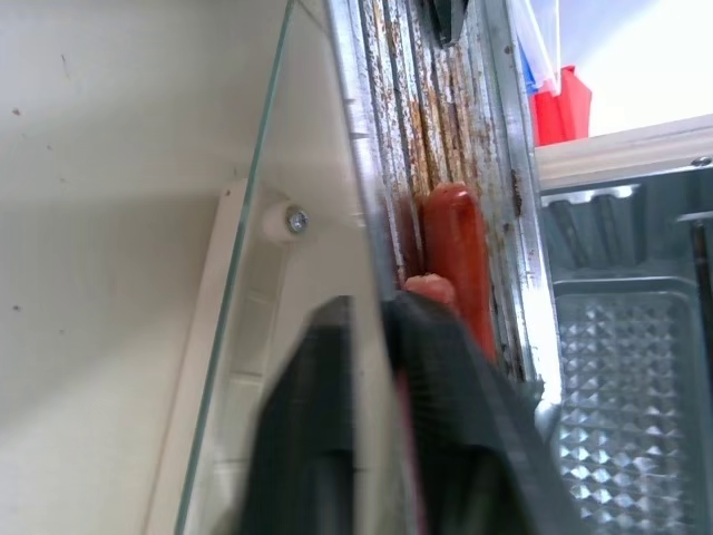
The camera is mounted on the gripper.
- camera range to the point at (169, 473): 15.6 cm
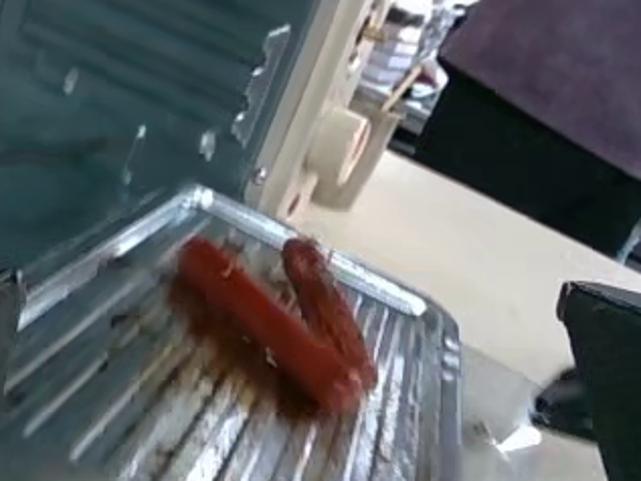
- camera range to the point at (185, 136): 43.2 cm
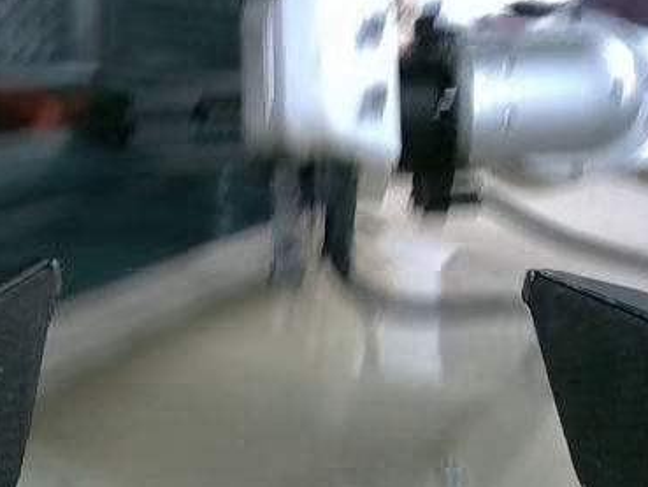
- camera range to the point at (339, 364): 30.5 cm
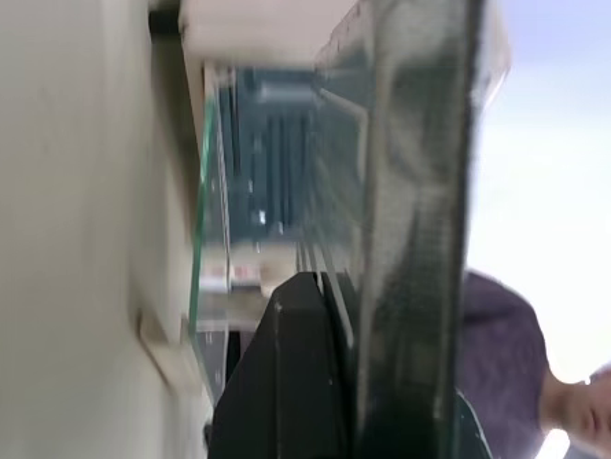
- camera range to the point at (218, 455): 6.0 cm
